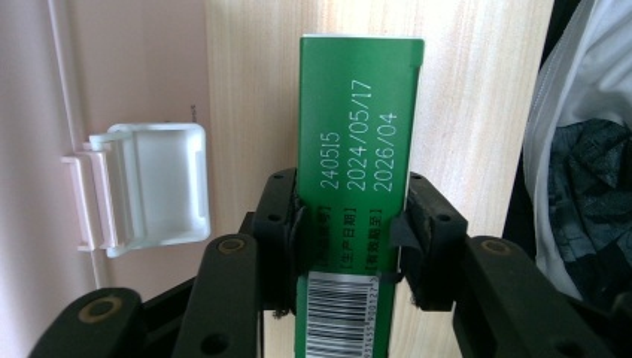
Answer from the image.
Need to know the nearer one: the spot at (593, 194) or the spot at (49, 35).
the spot at (49, 35)

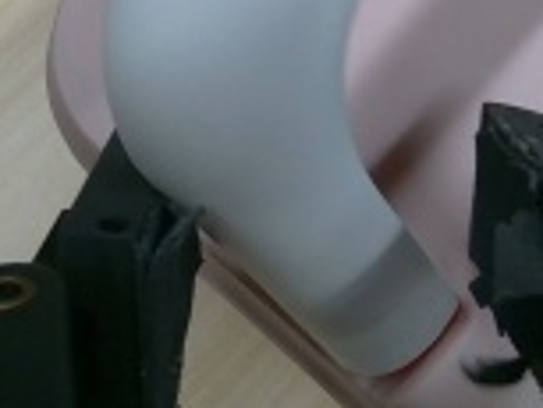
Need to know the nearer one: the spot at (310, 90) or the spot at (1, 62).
the spot at (310, 90)

